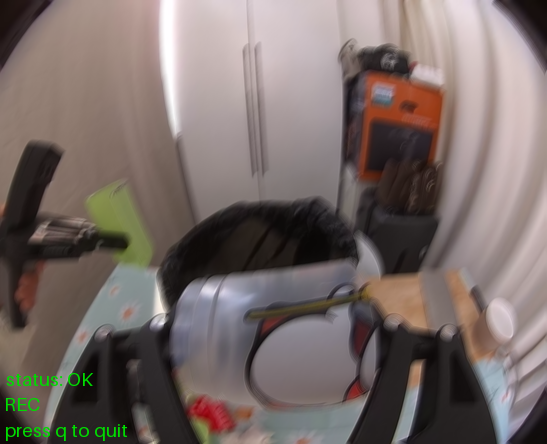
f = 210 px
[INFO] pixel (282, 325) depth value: 66 millimetres
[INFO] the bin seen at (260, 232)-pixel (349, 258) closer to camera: pixel (349, 258)
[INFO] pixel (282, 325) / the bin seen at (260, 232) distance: 307 millimetres
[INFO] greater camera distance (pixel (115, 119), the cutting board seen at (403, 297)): pixel (115, 119)
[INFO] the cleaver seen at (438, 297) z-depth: 329 millimetres
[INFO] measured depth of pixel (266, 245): 383 millimetres
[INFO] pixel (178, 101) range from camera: 1012 millimetres
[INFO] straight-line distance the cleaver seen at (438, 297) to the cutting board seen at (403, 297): 90 millimetres
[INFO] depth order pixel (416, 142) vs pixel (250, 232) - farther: pixel (416, 142)
